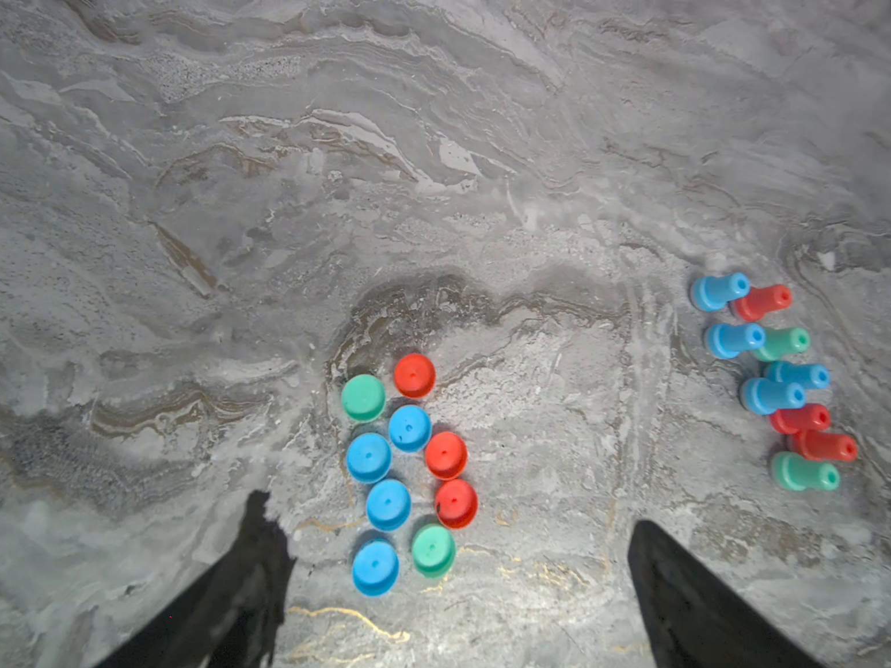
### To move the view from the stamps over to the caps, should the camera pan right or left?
Left.

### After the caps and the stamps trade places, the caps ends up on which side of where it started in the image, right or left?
Right.

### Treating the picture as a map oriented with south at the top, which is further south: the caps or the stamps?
The stamps.

